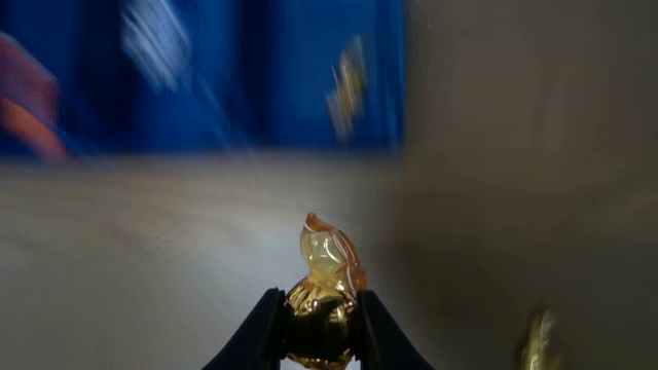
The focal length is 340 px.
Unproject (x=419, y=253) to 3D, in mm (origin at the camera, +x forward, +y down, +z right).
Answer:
(243, 47, 67)

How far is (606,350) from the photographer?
22.4 centimetres

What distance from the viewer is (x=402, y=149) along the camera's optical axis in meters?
0.255

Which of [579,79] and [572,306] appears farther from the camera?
[579,79]

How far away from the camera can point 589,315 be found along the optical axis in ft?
0.746

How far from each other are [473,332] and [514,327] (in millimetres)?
28

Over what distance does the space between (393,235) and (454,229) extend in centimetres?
4.5

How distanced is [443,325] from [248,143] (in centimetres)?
19.8

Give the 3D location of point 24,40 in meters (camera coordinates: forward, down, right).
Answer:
(0.256, -0.113, -0.231)

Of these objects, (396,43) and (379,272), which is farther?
(396,43)

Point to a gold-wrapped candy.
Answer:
(327, 269)

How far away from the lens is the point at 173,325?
0.252 metres

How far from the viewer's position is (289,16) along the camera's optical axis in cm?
27.8

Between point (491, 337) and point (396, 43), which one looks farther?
point (396, 43)

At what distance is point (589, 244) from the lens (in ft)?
0.767

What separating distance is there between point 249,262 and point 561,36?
0.295 metres

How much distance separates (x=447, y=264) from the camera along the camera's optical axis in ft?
0.789

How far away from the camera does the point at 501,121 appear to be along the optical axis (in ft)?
0.826
